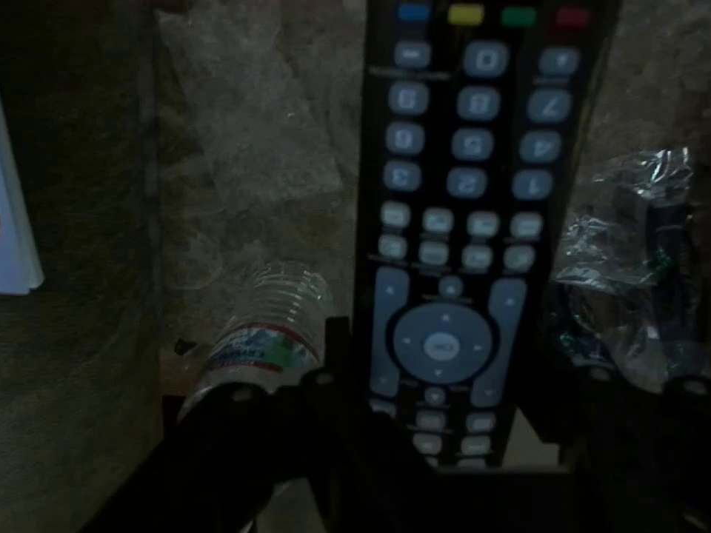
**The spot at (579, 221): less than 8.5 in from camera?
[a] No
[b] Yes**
a

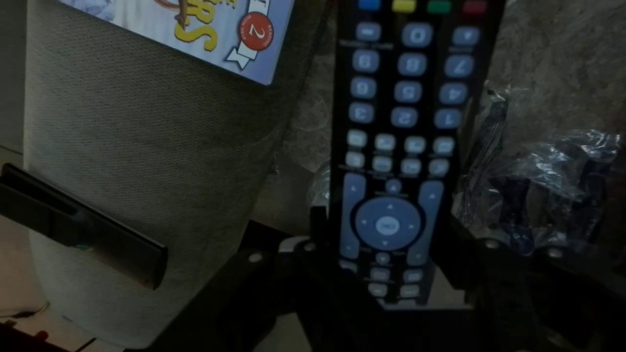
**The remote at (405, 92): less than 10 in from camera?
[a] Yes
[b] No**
a

